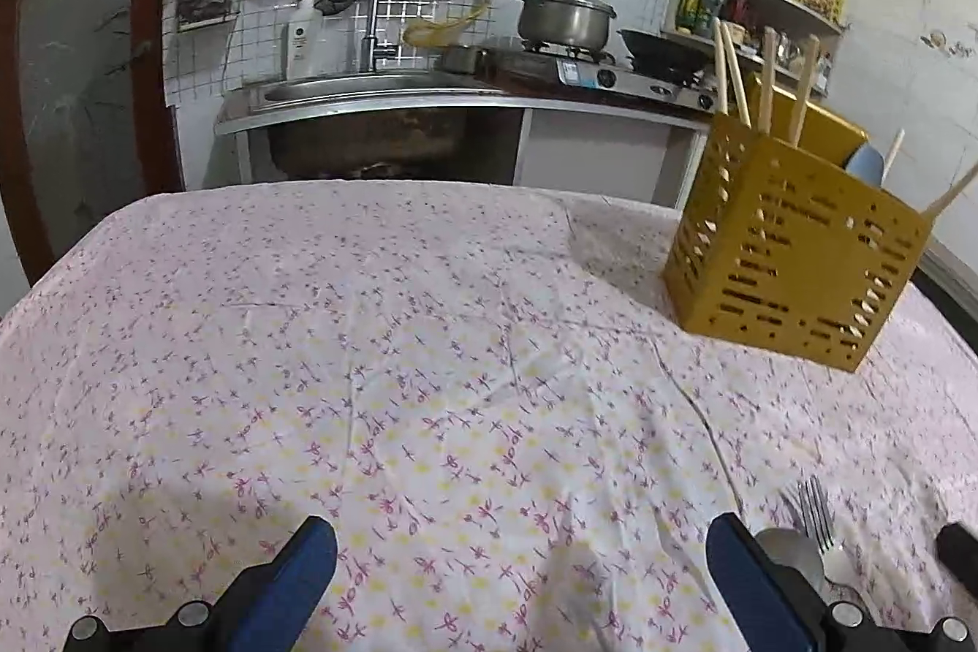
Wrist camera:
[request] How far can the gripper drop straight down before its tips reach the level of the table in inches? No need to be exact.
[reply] 1 inch.
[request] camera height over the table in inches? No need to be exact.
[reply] 6 inches.
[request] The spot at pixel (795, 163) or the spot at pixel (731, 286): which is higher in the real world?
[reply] The spot at pixel (795, 163).
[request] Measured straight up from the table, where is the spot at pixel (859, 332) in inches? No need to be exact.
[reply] 1 inch.
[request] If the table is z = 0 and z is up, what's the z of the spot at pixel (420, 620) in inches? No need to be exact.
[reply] 0 inches.
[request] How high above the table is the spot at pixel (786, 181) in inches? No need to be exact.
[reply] 4 inches.
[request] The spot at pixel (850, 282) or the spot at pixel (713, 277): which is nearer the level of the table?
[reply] The spot at pixel (713, 277).
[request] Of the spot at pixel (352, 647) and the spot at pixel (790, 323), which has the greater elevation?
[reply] The spot at pixel (790, 323).
